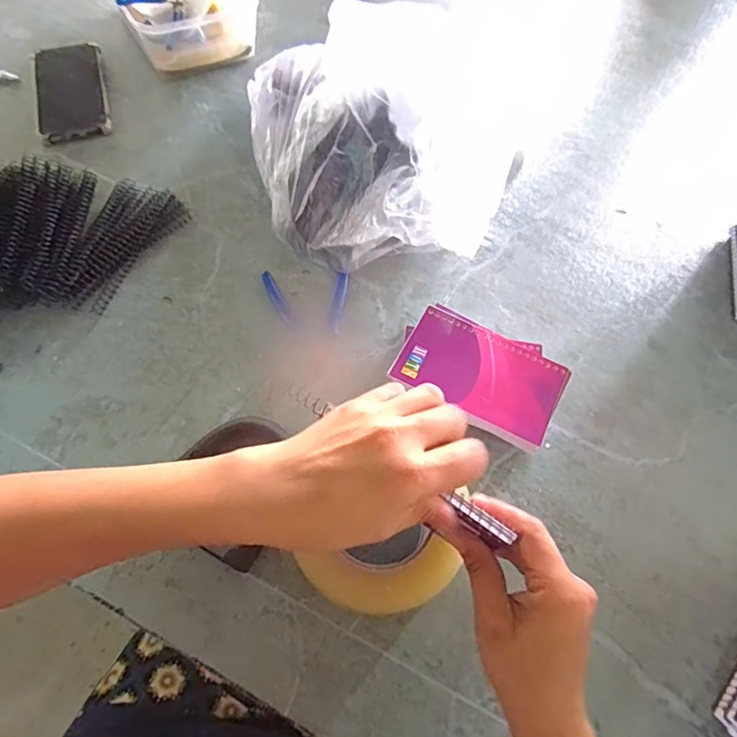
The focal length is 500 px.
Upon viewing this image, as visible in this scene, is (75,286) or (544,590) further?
(75,286)

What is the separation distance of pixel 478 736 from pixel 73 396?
1.374 feet

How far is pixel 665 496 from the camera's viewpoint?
421 mm

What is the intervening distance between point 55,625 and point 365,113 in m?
1.256

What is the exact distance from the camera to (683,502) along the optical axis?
0.419m

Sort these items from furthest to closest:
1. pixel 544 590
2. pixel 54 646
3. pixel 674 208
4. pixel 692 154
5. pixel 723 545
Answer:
pixel 54 646 > pixel 692 154 > pixel 674 208 > pixel 723 545 > pixel 544 590

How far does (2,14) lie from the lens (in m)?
0.728

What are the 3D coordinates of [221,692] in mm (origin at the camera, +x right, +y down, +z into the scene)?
(-136, 300, 465)

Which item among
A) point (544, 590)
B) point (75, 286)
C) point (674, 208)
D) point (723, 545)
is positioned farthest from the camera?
point (674, 208)

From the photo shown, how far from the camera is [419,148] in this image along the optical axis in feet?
1.478

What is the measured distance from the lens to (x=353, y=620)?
0.369m

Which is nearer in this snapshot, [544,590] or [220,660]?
[544,590]

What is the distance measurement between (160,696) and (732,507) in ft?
1.715

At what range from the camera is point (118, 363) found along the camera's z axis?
461 millimetres

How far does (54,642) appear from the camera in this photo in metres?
1.109

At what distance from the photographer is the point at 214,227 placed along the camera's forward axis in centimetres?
53.4

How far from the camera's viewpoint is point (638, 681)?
1.171 ft

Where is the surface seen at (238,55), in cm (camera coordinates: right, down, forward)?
(-17.5, -42.1, 67.1)

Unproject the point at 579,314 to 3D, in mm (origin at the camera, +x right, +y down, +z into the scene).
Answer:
(212, -55, 506)

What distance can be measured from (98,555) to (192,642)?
0.458ft

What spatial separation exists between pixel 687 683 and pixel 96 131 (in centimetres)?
78.3

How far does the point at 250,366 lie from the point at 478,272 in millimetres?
252
